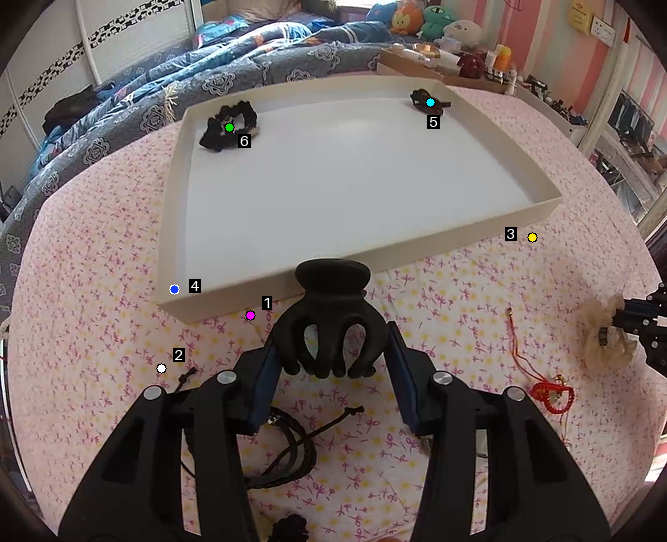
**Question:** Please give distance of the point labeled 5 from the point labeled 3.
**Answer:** 19.9 cm

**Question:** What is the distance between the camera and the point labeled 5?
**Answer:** 25.2 cm

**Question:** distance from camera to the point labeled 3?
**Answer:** 17.8 cm

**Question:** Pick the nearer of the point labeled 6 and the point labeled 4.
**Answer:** the point labeled 4

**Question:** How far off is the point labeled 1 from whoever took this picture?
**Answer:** 14.1 cm

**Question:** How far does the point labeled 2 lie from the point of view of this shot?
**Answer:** 12.0 cm

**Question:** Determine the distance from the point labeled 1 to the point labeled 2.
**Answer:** 6.8 cm

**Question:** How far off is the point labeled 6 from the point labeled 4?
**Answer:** 18.3 cm

